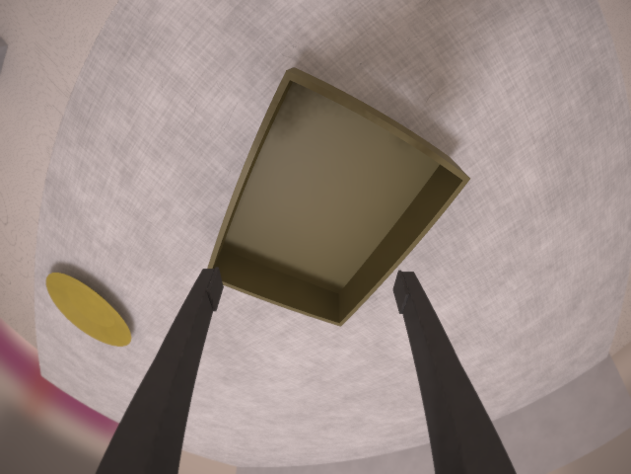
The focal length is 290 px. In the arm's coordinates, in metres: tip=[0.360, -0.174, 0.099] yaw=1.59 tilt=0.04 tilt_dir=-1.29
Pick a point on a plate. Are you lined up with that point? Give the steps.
Plate: at (87, 310)
Spot straight below the gripper: (315, 174)
Gap right in the picture: about -0.353 m
Gap up in the picture: about -0.217 m
Picture right, in the arm's axes = (cos(yaw), sin(yaw)) = (cos(1.59), sin(1.59)) = (-0.019, 1.000)
Picture up, in the arm's axes = (-sin(yaw), cos(yaw)) = (-1.000, -0.019)
Move = gap right * picture right + gap up * picture up = -0.353 * (-0.019, 1.000) + (-0.217) * (-1.000, -0.019) = (0.224, -0.349) m
Goal = tip + move = (0.360, -0.174) + (0.224, -0.349) = (0.584, -0.523) m
Length of the move = sqrt(0.224^2 + (-0.349)^2) = 0.415 m
Lined up (within 0.02 m)? 0.415 >= 0.02, so no
